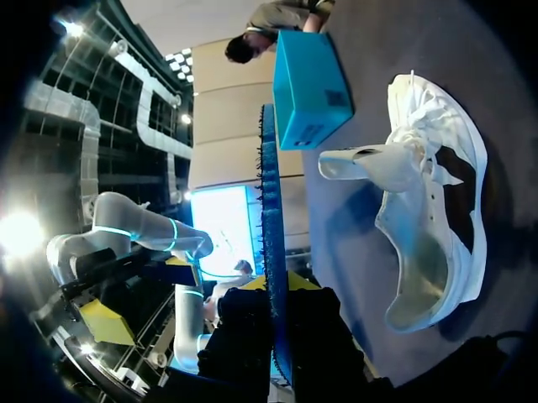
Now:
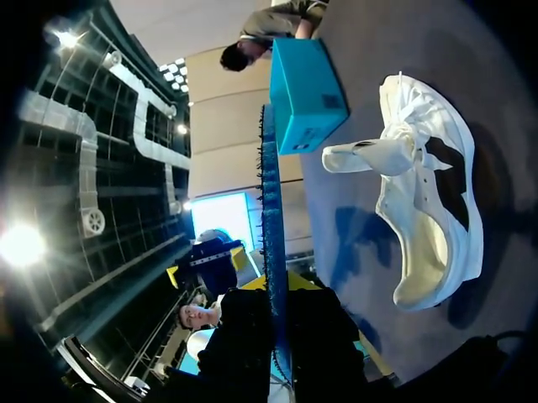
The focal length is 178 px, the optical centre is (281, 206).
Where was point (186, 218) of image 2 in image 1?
[185, 208]
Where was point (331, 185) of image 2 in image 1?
[331, 185]
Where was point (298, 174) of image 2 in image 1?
[299, 169]
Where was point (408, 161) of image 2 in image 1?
[416, 172]
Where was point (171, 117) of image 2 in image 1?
[175, 107]
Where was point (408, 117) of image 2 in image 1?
[418, 121]
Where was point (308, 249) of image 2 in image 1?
[305, 246]
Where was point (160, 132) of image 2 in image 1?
[163, 121]
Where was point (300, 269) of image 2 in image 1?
[297, 265]
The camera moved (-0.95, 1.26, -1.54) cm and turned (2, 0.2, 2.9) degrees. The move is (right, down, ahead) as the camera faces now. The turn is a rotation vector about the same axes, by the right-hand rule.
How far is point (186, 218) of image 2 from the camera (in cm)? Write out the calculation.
Match in image 1: (185, 208)
Lens distortion: too large to triangulate
Depth ≈ 600.9 cm
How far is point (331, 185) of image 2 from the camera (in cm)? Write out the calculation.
Match in image 1: (331, 185)
Lens distortion: small
With the camera's turn undone = (331, 185) rotated by (-2, -0.2, -2.9) degrees = (329, 189)
Disparity in y = 189 - 185 = 4 px, too small to triangulate
Depth ≈ 57.9 cm
